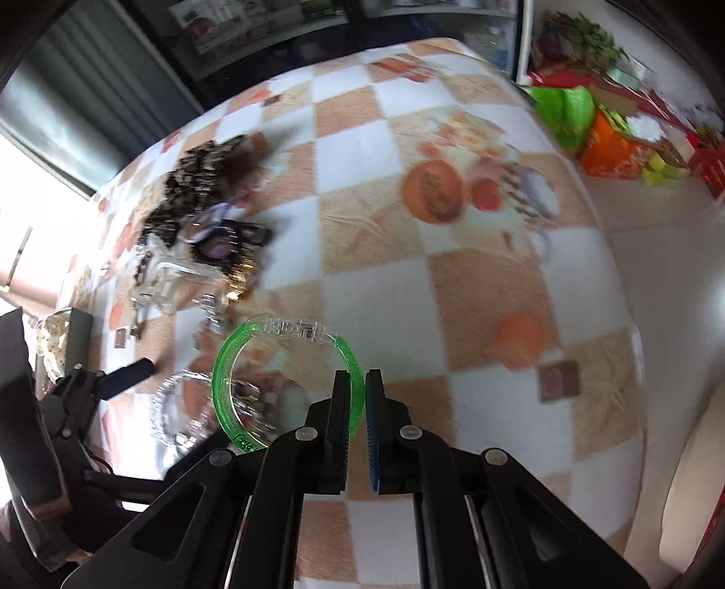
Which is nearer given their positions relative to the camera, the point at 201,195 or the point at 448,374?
the point at 448,374

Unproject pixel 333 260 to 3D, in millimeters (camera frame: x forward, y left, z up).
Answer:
(169, 13, 29)

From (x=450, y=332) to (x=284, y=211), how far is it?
0.140 m

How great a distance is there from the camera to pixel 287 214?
18.9 centimetres

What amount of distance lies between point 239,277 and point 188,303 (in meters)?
0.056

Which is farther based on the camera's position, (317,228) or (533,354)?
(317,228)

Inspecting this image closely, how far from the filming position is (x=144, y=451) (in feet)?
0.546

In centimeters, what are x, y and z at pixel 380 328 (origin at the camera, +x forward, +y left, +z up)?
(15.1, -1.4, -1.1)

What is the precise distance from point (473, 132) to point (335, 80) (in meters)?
0.177

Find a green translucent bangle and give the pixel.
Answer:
[226,385]

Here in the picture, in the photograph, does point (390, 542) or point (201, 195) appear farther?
point (201, 195)

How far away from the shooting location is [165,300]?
7.13 inches

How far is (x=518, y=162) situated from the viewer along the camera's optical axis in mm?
148

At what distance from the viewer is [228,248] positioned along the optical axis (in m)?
0.181

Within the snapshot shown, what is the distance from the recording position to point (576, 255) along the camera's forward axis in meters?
0.124

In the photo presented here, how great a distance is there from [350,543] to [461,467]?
4.50 inches

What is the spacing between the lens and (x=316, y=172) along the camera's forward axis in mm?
194

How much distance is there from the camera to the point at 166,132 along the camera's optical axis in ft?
1.457
